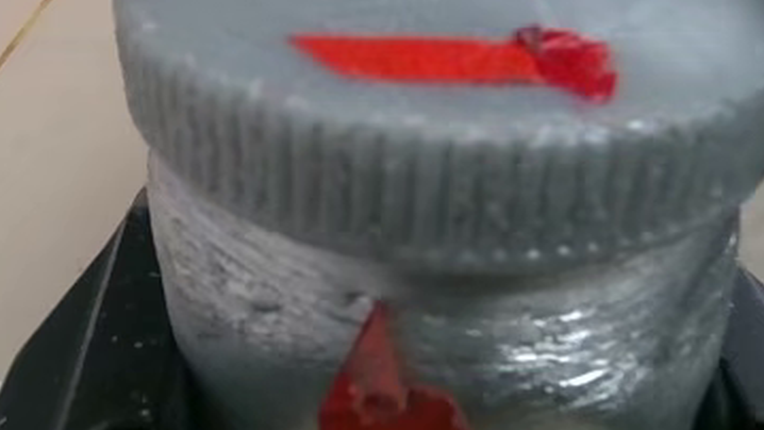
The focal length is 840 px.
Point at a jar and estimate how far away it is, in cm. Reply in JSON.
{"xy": [594, 358], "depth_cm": 5.4}
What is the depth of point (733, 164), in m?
0.05
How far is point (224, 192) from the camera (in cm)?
5.3
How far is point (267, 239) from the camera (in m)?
0.05
